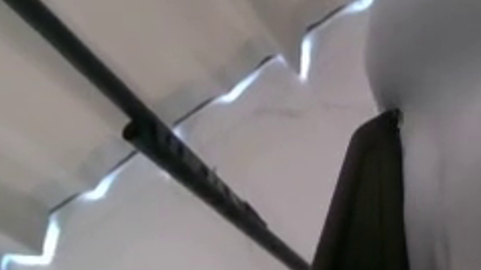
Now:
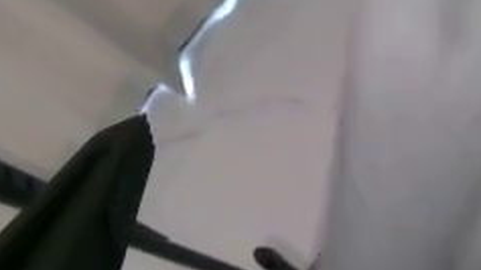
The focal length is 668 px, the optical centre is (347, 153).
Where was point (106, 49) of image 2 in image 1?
[245, 11]
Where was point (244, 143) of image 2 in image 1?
[341, 140]
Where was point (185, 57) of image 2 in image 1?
[310, 39]
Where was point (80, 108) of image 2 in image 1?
[201, 55]
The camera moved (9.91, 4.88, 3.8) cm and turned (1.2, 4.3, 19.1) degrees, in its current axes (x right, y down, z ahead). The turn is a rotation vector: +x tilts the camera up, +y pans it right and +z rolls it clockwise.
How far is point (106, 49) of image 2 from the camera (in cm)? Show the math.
Match in image 1: (245, 11)
Lens distortion: small
Without the rotation = (245, 11) rotated by (-1.2, -4.3, -19.1) degrees = (155, 73)
Parallax in x = 155 - 106 = 49 px
Pixels from centre = 155 - 347 = -192 px
Depth = (focal length * move right - pixels from centre * move ahead) / parallax = (668 * 9.91 - (-192) * 3.8) / 49 = (6619.88 - (-729.6)) / 49 = 7349.48 / 49 = 150.0 cm
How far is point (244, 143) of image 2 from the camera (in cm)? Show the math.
Match in image 1: (341, 140)
Lens distortion: small
Without the rotation = (341, 140) rotated by (-1.2, -4.3, -19.1) degrees = (290, 165)
Parallax in x = 290 - 244 = 46 px
Pixels from centre = 290 - 347 = -57 px
Depth = (focal length * move right - pixels from centre * move ahead) / parallax = (668 * 9.91 - (-57) * 3.8) / 46 = (6619.88 - (-216.6)) / 46 = 6836.48 / 46 = 148.6 cm
